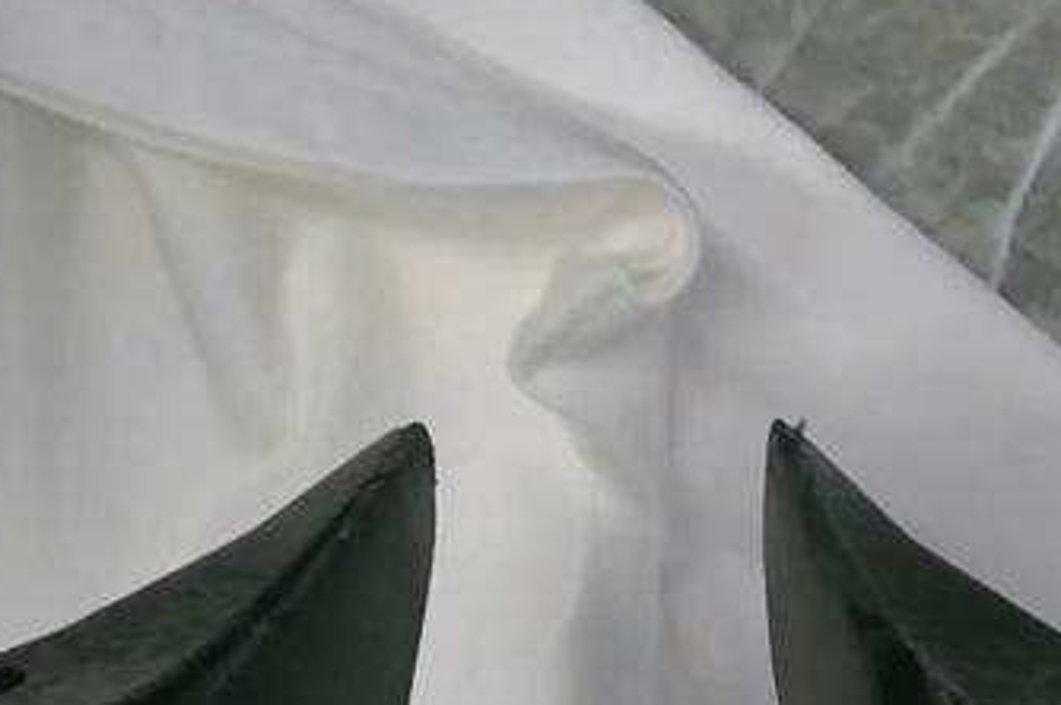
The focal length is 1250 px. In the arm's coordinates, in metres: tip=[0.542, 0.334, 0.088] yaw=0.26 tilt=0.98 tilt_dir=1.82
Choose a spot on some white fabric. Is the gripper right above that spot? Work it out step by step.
White fabric: at (115, 125)
Where the gripper would land: (607, 455)
Offset right in the picture ≈ -0.080 m
Offset up in the picture ≈ 0.053 m
Picture right, in the arm's axes = (cos(yaw), sin(yaw)) = (cos(0.26), sin(0.26)) = (0.966, 0.257)
Picture up, in the arm's axes = (-sin(yaw), cos(yaw)) = (-0.257, 0.966)
Move = offset right × picture right + offset up × picture up = -0.080 × (0.966, 0.257) + 0.053 × (-0.257, 0.966) = (-0.091, 0.031) m
Goal = tip + move = (0.542, 0.334) + (-0.091, 0.031) = (0.451, 0.365) m
Length of the move = √((-0.091)² + 0.031²) = 0.096 m
Lined up (within 0.02 m)? 0.096 ≥ 0.02, so no
